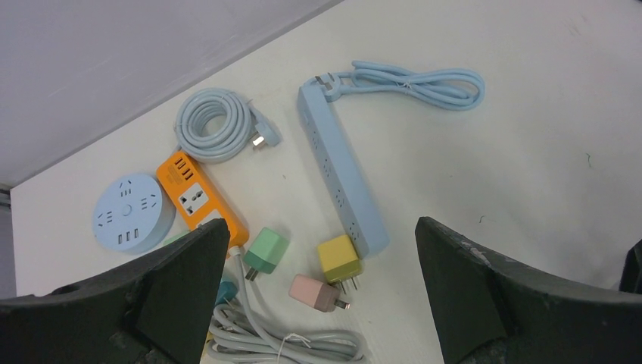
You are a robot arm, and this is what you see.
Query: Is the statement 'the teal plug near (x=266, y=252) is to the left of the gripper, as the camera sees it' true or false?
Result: true
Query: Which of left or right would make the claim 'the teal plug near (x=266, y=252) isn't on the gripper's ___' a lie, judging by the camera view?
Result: left
